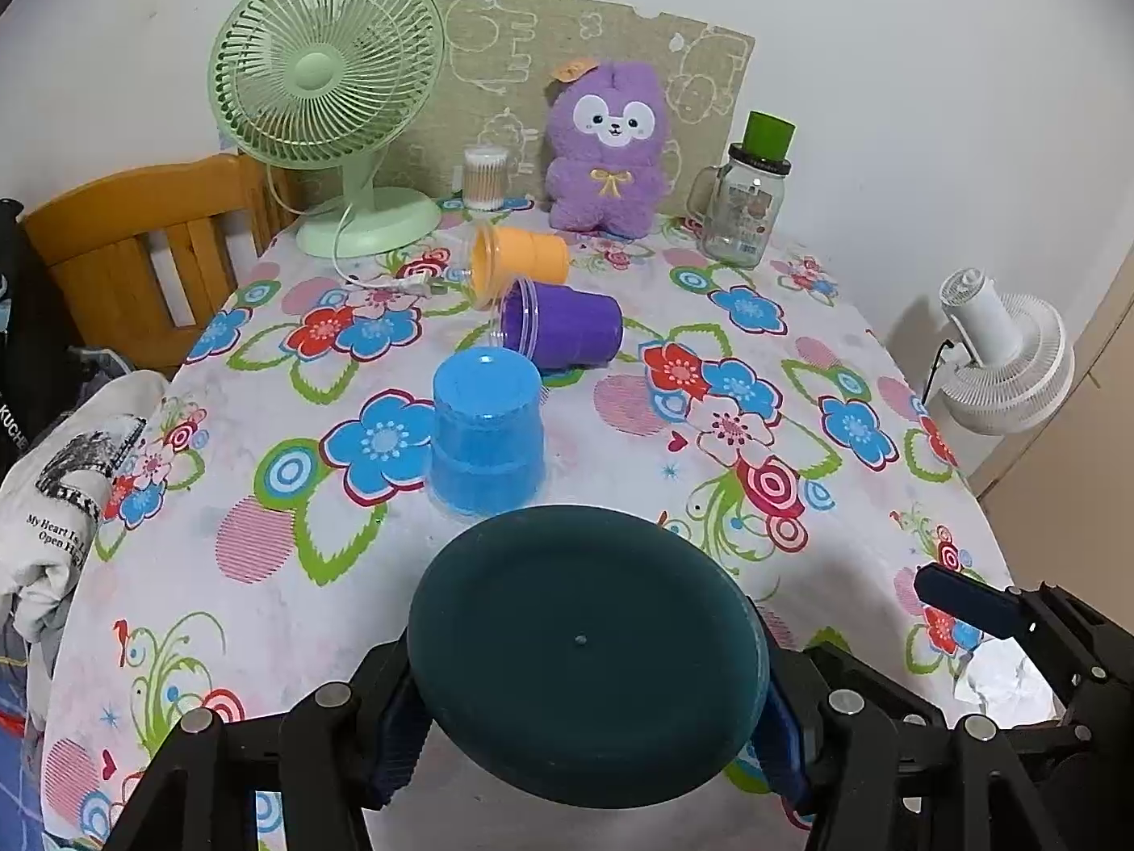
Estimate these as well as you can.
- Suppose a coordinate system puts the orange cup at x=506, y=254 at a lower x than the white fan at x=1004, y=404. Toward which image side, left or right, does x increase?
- right
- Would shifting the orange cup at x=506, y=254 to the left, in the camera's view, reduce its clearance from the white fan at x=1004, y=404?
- no
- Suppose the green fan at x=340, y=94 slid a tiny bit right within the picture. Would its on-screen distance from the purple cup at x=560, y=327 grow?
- no
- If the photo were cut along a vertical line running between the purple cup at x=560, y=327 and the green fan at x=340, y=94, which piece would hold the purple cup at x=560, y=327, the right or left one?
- right
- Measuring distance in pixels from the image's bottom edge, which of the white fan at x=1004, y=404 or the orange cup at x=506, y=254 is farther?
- the orange cup
